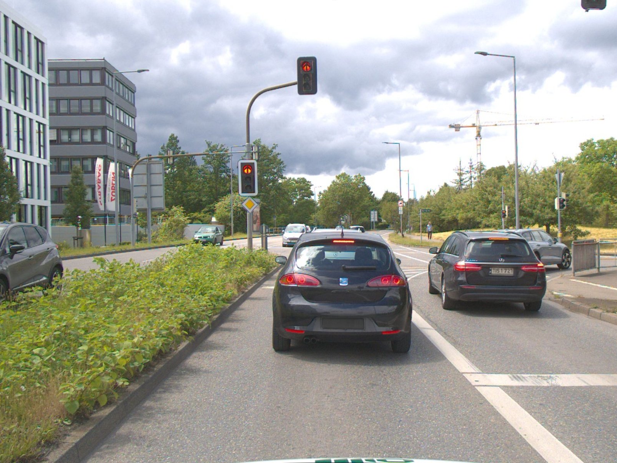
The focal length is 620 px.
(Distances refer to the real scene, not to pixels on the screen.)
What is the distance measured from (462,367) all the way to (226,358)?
271 cm

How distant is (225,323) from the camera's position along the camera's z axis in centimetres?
998

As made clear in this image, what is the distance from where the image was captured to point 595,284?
54.2 feet

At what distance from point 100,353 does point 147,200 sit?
40.8 meters

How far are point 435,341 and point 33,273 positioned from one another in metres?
7.97

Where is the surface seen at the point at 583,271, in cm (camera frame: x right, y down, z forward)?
(913, 127, 2036)

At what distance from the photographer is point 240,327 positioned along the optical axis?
9.52 m

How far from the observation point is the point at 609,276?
1872 cm

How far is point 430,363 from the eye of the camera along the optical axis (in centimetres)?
727

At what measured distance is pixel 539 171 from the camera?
5031 centimetres

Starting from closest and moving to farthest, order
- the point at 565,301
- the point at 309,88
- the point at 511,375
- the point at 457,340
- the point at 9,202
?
1. the point at 511,375
2. the point at 457,340
3. the point at 565,301
4. the point at 309,88
5. the point at 9,202

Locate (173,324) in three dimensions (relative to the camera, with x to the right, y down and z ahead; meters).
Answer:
(-1.40, 0.92, 6.52)

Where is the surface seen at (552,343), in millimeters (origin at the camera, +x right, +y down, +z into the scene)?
(3302, 1450, 8323)

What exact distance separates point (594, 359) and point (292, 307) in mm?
3669

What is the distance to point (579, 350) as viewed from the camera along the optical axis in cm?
795

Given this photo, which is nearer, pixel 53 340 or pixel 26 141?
pixel 53 340

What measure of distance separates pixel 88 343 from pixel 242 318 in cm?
517

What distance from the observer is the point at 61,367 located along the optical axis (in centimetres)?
523

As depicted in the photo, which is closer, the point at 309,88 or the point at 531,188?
the point at 309,88

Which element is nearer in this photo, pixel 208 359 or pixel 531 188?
pixel 208 359

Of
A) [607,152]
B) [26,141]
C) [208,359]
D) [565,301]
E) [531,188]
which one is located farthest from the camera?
[607,152]

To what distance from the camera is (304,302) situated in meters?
7.17

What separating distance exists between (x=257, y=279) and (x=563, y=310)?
25.3 feet
